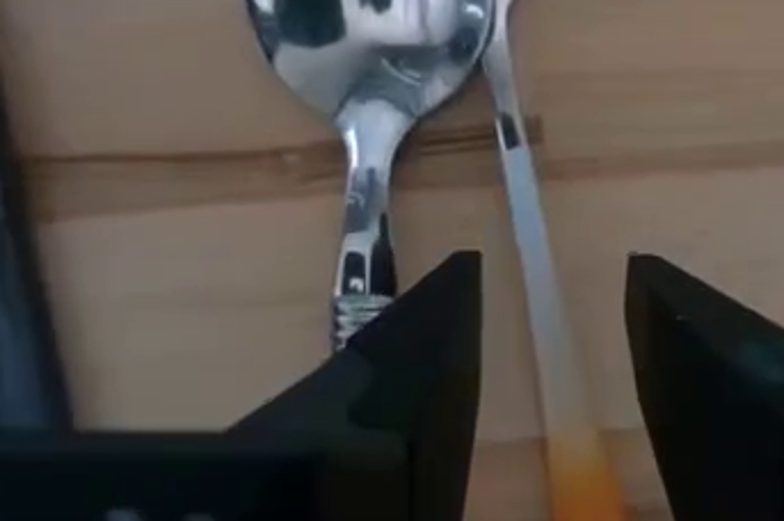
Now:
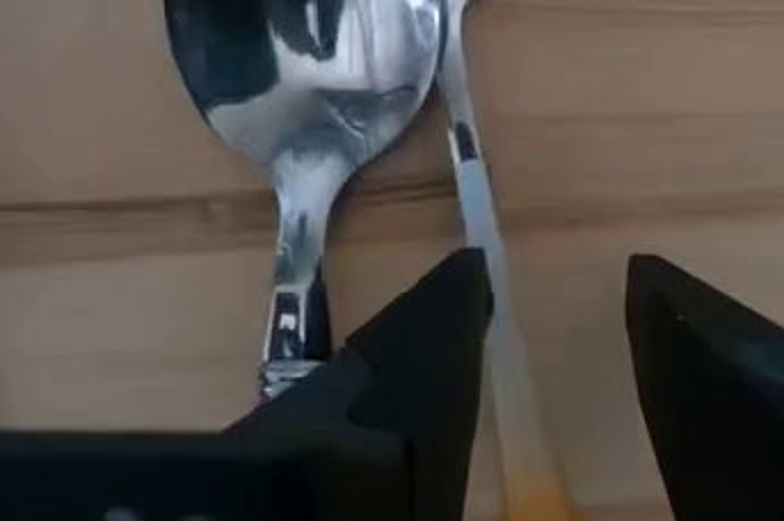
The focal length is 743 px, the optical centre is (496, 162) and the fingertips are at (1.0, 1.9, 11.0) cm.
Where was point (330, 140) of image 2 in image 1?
[391, 94]
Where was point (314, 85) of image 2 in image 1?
[374, 42]
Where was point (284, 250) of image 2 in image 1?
[354, 199]
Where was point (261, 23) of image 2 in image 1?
out of view
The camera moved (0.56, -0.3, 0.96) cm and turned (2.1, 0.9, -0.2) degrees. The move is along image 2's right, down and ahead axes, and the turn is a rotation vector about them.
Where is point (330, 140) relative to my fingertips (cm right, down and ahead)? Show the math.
In image 1: (391, 94)
Lens distortion: small
Without the rotation = (391, 94) rotated by (-2.1, -0.9, 0.2) degrees = (380, 121)
Disparity in x = 380 − 330 = 50 px
Pixels from centre = 380 − 496 = -116 px
Depth = (focal length × move right − pixels from centre × move ahead) / disparity = (743 × 0.56 − (-116) × 0.96) / 50 = (416.08 − (-111.36)) / 50 = 527.44 / 50 = 10.5 cm
Right of the camera = (x − centre x) × depth / focal length = (330 − 496) × 10.5 / 743 = -2.3 cm
Down from the camera = (y − centre y) × depth / focal length = (140 − 162) × 10.5 / 743 = -0.3 cm
From the fingertips = (right, down, depth) − fingertips = (-2.3, -0.3, 10.5) − (1.0, 1.9, 11.0) = (-3.3, -2.2, -0.5) cm
If I closed now, would that point be between the fingertips? no
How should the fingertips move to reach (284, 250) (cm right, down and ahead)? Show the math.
In image 1: (354, 199)
Lens distortion: small
Without the rotation = (354, 199) rotated by (-2.1, -0.9, 0.2) degrees = (341, 226)
Disparity in x = 341 − 284 = 57 px
Pixels from centre = 341 − 496 = -155 px
Depth = (focal length × move right − pixels from centre × move ahead) / disparity = (743 × 0.56 − (-155) × 0.96) / 57 = (416.08 − (-148.8)) / 57 = 564.88 / 57 = 9.9 cm
Right of the camera = (x − centre x) × depth / focal length = (284 − 496) × 9.9 / 743 = -2.8 cm
Down from the camera = (y − centre y) × depth / focal length = (250 − 162) × 9.9 / 743 = 1.2 cm
From the fingertips = (right, down, depth) − fingertips = (-2.8, 1.2, 9.9) − (1.0, 1.9, 11.0) = (-3.8, -0.7, -1.1) cm
If I closed now, would that point be between the fingertips? maybe
